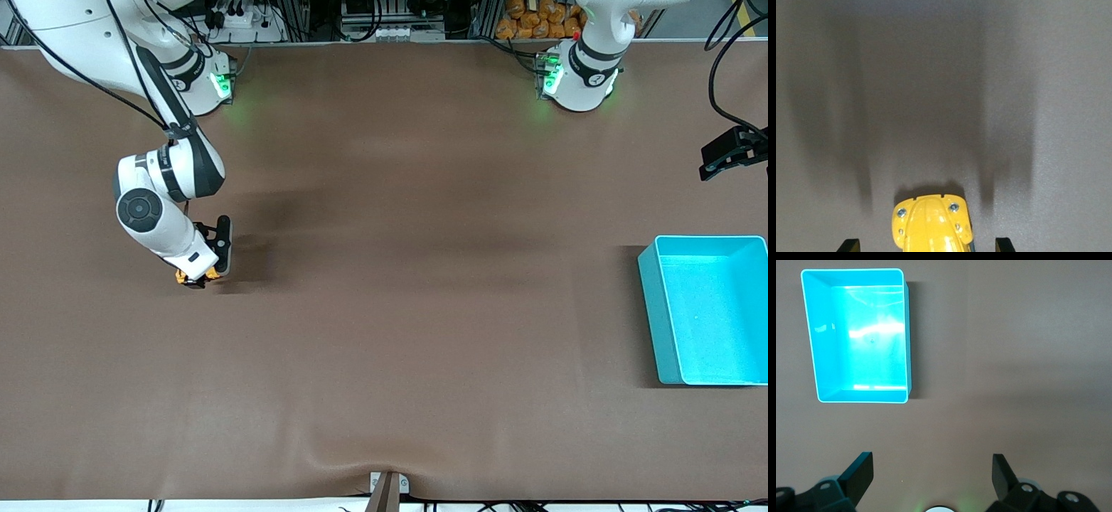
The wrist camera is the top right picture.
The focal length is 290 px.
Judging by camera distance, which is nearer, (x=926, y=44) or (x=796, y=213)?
(x=926, y=44)

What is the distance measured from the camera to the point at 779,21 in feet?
0.567

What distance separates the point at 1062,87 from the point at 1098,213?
0.266 feet

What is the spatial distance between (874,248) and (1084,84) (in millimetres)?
166

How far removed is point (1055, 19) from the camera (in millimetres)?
160

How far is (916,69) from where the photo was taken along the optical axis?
0.170m

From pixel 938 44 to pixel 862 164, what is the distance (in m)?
0.086

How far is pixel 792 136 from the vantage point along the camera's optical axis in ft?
0.603

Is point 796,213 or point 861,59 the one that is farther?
point 796,213

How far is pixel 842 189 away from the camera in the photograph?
0.187 metres

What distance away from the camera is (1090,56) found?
6.35 inches

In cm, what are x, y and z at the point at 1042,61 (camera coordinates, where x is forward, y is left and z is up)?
(16.4, -5.5, 3.6)

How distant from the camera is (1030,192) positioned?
176 mm

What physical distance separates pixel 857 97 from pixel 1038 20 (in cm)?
11.2

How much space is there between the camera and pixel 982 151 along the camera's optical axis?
0.175m

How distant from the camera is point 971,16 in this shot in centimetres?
16.4

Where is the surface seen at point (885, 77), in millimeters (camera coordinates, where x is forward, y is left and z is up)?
(173, 34, 28)

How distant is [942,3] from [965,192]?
0.111 m

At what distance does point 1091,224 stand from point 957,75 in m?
0.124

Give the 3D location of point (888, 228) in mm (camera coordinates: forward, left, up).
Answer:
(189, 36, -67)
